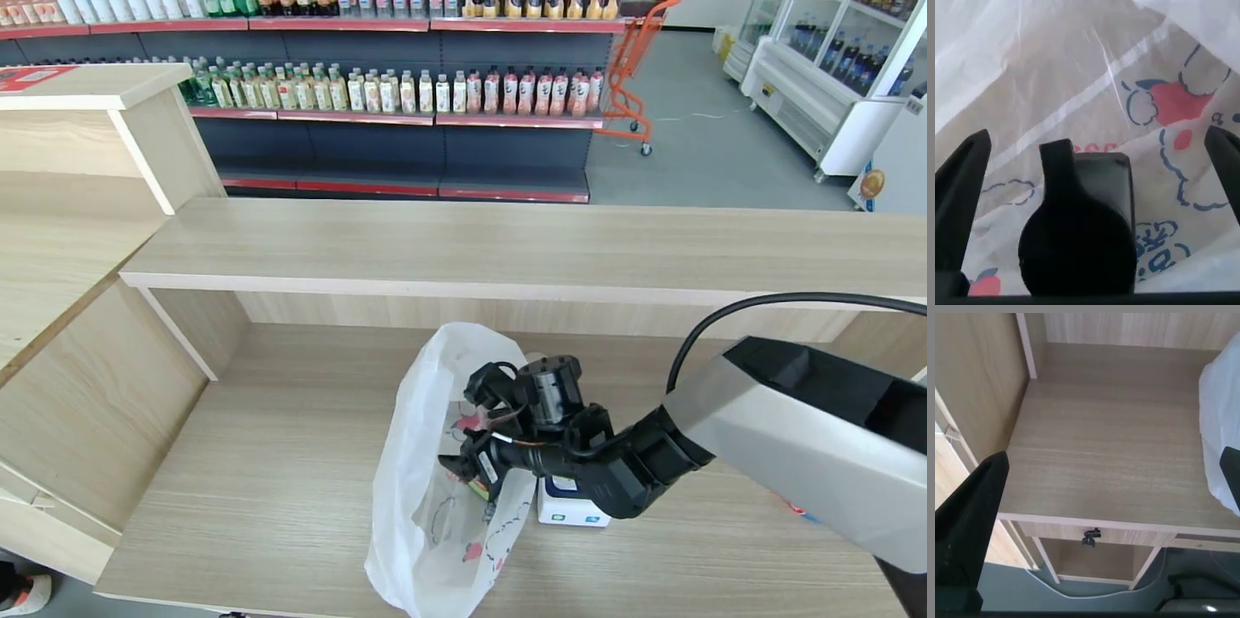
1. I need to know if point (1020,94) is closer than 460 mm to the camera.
Yes.
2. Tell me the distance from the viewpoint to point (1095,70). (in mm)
197
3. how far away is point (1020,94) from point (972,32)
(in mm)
69
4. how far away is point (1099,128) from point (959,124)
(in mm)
104
